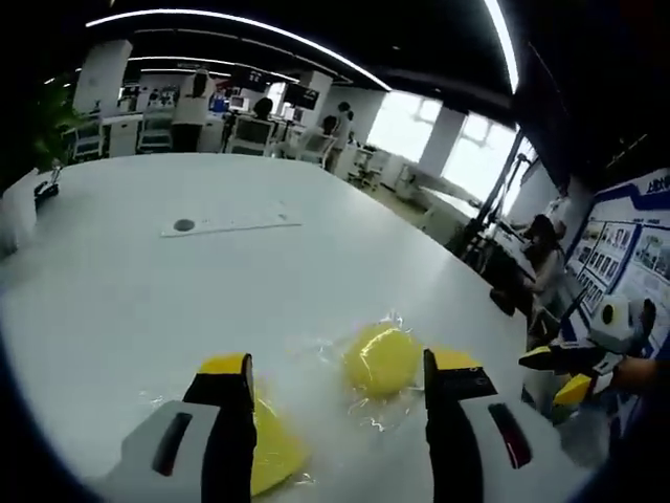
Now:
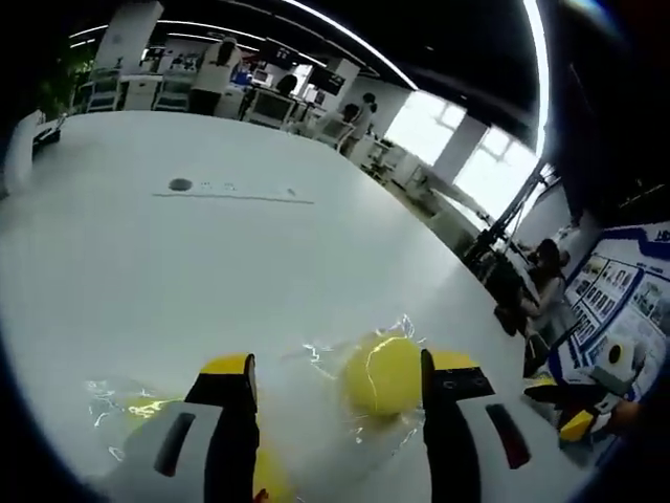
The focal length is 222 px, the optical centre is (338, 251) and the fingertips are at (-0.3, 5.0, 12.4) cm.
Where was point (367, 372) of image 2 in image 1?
[364, 360]
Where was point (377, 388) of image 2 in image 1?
[373, 373]
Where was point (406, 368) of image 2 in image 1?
[401, 354]
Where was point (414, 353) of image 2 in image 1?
[405, 341]
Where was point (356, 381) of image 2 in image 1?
[354, 369]
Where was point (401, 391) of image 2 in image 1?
[397, 374]
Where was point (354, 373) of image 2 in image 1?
[352, 362]
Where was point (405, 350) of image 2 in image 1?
[396, 339]
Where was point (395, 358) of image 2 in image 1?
[390, 347]
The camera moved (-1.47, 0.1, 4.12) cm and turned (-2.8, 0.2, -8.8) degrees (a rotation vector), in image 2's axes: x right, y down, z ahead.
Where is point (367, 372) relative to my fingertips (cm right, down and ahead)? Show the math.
In image 1: (364, 360)
Lens distortion: large, but it mostly cancels out here
Corrected for the turn = (364, 360) rotated by (2.8, -0.2, 8.8) degrees = (347, 349)
Disparity in y = 349 - 372 = -23 px
Pixels from centre = 349 - 251 = 98 px
Depth = (focal length * move down - pixels from centre * move ahead) / disparity = (222 * 0.1 - 98 * 4.12) / (-23) = (22.2 - 403.76) / (-23) = -381.56 / (-23) = 16.6 cm
Right of the camera ~ 2.5 cm
Down from the camera ~ 10.2 cm
From the fingertips = (right, down, depth) - fingertips = (2.5, 10.2, 16.6) - (-0.3, 5.0, 12.4) = (2.8, 5.2, 4.2) cm
Between the fingers? no
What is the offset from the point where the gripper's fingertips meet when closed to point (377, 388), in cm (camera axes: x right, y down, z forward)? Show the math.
In image 1: (373, 373)
Lens distortion: too large to triangulate
Depth by eye ~ 14.8 cm
Right of the camera ~ 3.0 cm
Down from the camera ~ 10.7 cm
From the fingertips = (right, down, depth) - fingertips = (3.0, 10.7, 14.8) - (-0.3, 5.0, 12.4) = (3.3, 5.7, 2.4) cm
Between the fingers? no
